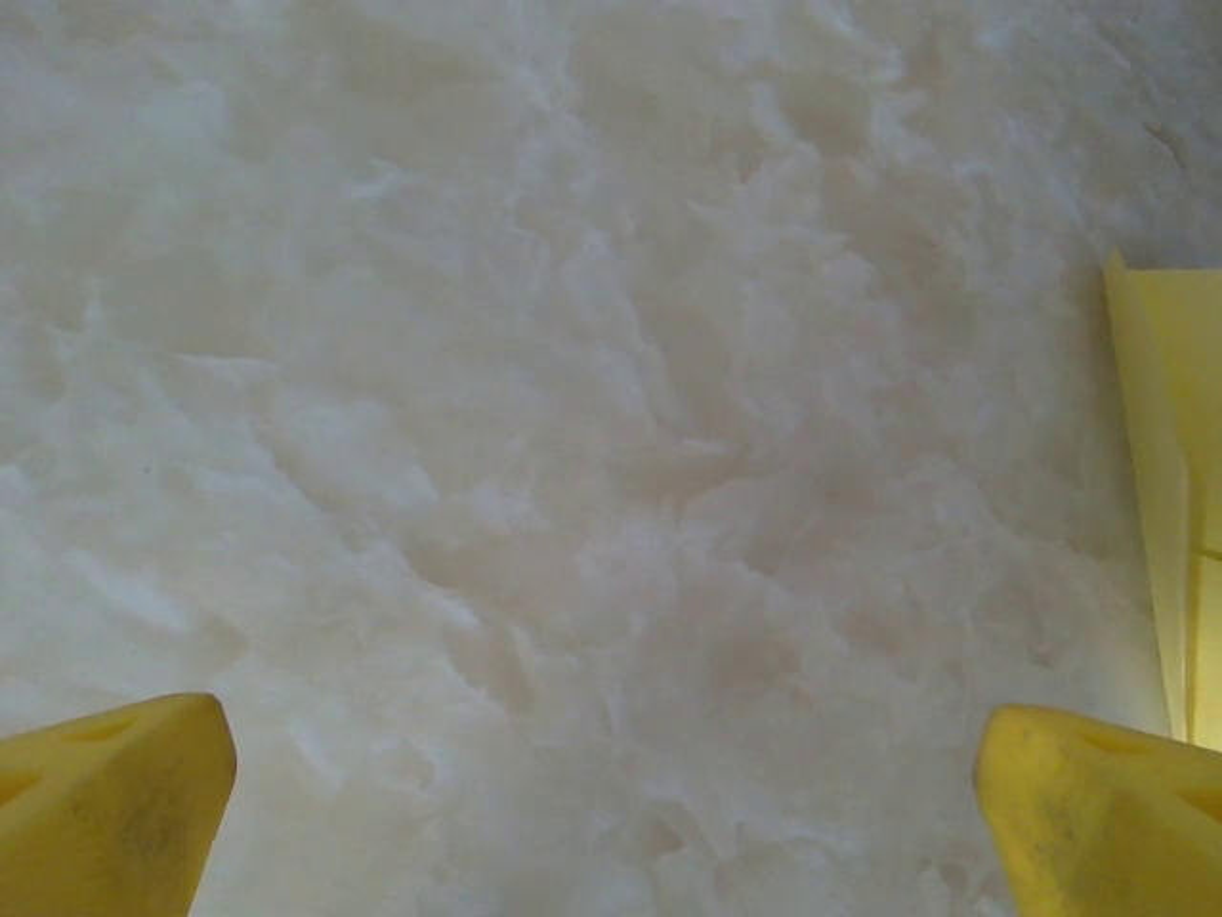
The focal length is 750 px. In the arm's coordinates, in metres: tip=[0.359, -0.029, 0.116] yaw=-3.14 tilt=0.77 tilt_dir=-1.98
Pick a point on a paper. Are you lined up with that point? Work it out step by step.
Paper: at (1171, 478)
Spot straight below the gripper: (454, 690)
Error right in the picture ≈ 0.243 m
Error up in the picture ≈ 0.070 m
Picture right, in the arm's axes = (cos(yaw), sin(yaw)) = (cos(-3.14), sin(-3.14)) = (-1.000, -0.002)
Picture up, in the arm's axes = (-sin(yaw), cos(yaw)) = (0.002, -1.000)
Move = error right × picture right + error up × picture up = 0.243 × (-1.000, -0.002) + 0.070 × (0.002, -1.000) = (-0.243, -0.070) m
Goal = tip + move = (0.359, -0.029) + (-0.243, -0.070) = (0.116, -0.099) m
Distance to move = √((-0.243)² + (-0.070)²) = 0.253 m
Lined up (within 0.02 m)? 0.253 ≥ 0.02, so no
